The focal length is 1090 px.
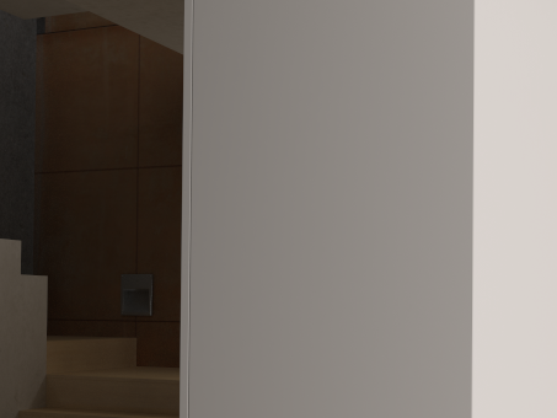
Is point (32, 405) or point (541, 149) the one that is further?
point (32, 405)

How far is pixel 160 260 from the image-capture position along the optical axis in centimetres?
679

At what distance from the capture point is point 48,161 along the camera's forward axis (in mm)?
7169

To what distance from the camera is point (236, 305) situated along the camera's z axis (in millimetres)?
2191

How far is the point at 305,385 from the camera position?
2120mm

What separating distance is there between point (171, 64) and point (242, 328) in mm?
4871

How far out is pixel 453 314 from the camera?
202cm

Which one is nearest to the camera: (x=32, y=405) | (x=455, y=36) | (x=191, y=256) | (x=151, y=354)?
(x=455, y=36)

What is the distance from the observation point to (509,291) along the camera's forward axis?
7.67 ft

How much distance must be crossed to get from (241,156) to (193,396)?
1.64 feet

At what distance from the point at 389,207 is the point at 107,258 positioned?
503 centimetres

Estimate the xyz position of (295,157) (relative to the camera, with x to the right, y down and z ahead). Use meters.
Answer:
(0.03, -0.10, 2.17)

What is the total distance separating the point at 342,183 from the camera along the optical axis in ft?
6.98

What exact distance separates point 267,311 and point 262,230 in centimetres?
16

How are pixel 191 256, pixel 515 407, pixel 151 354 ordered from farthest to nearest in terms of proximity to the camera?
pixel 151 354, pixel 515 407, pixel 191 256

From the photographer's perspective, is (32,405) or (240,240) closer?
(240,240)

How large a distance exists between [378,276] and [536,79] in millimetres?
854

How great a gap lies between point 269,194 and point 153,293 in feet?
15.4

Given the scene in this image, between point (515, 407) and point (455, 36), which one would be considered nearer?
point (455, 36)

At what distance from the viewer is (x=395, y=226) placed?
2082mm

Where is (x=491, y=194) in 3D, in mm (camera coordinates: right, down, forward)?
(414, -26, 2176)

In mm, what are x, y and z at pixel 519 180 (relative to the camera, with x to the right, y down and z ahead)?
(530, -62, 2461)

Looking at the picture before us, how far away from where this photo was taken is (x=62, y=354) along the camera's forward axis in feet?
19.7
